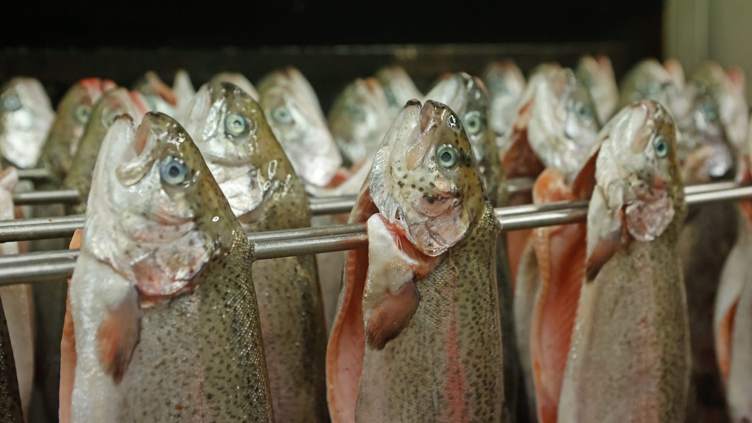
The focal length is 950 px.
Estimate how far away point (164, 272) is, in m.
0.371
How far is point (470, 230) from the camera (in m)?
0.417
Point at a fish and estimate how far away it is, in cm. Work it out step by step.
Location: (58, 172)
Edge pixels: (40, 407), (74, 84)
Size in pixels = √((74 − 40)² + (407 − 84)²) = 325 px
Actual size ≈ 18.2 cm
Depth = focal length × actual size / size in pixels = 950 × 18.2 / 325 = 53.2 cm
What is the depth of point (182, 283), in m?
0.375
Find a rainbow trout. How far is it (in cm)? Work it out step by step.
Location: (264, 211)
Edge pixels: (223, 82), (316, 419)
Size in pixels = √((316 − 223)² + (419 − 82)²) = 350 px
Actual size ≈ 16.8 cm
Depth = focal length × actual size / size in pixels = 950 × 16.8 / 350 = 45.6 cm
